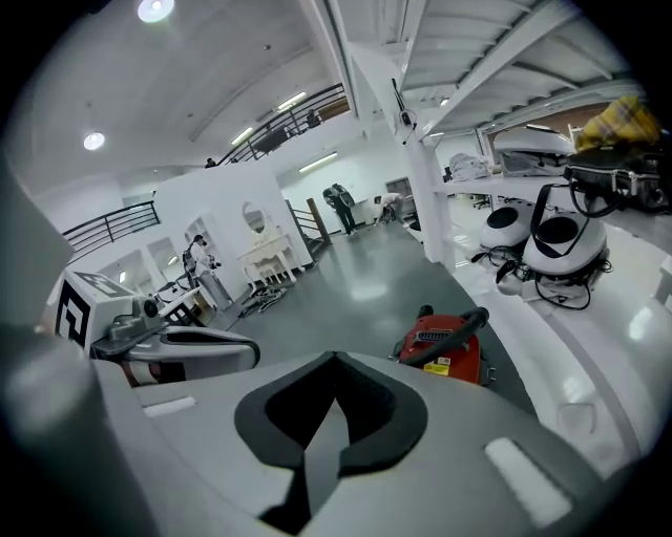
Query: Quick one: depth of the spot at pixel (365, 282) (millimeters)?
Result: 1701 mm
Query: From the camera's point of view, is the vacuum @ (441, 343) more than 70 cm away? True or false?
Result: False
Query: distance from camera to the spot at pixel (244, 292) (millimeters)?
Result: 3212 mm
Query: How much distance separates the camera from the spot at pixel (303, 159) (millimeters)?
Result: 3775 mm
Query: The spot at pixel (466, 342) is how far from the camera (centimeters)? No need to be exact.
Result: 31 cm
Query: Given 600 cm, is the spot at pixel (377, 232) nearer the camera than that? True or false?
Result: True
